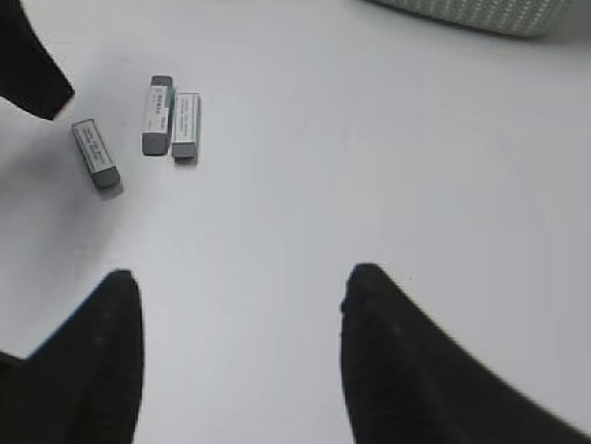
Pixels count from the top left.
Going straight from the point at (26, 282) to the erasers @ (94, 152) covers 9 centimetres.
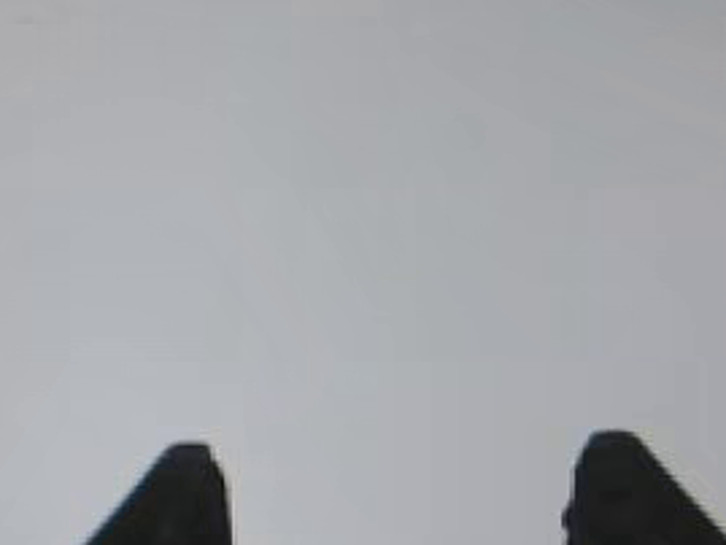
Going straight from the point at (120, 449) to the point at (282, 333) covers 6 centimetres.
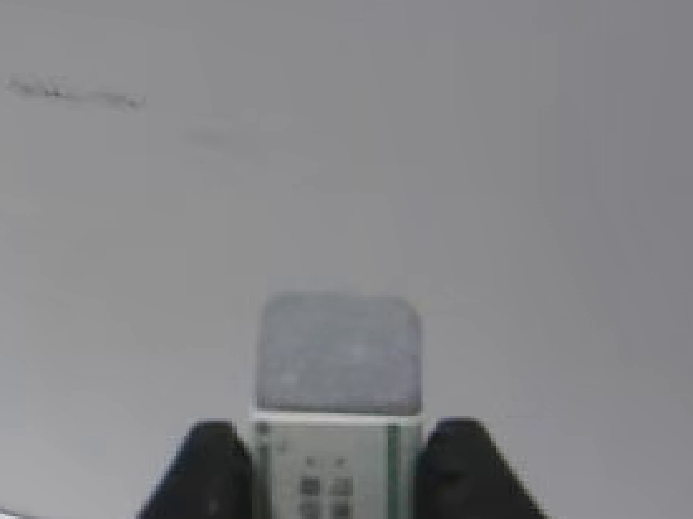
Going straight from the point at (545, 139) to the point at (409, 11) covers 5 centimetres.
